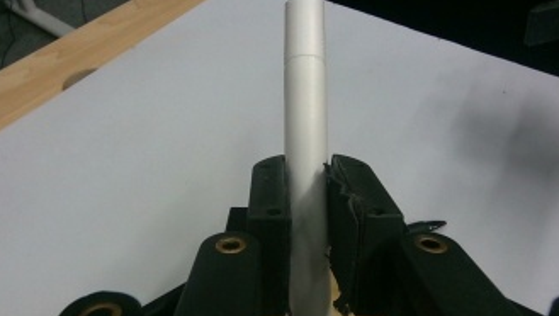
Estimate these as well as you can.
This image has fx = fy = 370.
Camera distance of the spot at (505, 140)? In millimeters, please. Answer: About 313 millimeters from the camera.
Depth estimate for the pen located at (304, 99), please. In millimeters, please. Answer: Its depth is about 91 millimeters.
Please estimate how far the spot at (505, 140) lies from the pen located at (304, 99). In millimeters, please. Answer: Roughly 288 millimeters.
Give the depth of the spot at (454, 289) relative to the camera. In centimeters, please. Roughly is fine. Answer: Maybe 6 centimeters.
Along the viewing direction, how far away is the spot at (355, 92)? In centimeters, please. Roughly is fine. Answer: Roughly 34 centimeters from the viewpoint.
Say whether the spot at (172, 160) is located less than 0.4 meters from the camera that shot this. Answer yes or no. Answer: Yes
